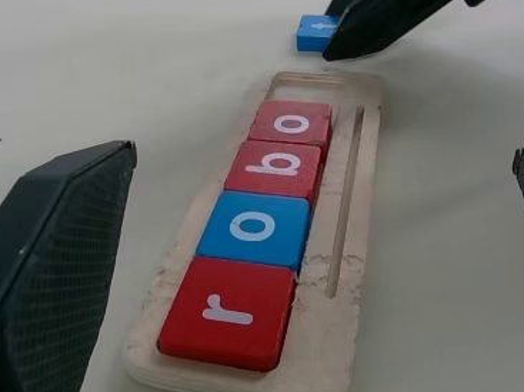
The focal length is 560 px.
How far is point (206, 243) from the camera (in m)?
0.17
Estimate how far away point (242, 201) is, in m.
0.18
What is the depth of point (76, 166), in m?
0.08
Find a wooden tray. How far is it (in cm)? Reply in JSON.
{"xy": [310, 379], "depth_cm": 13.6}
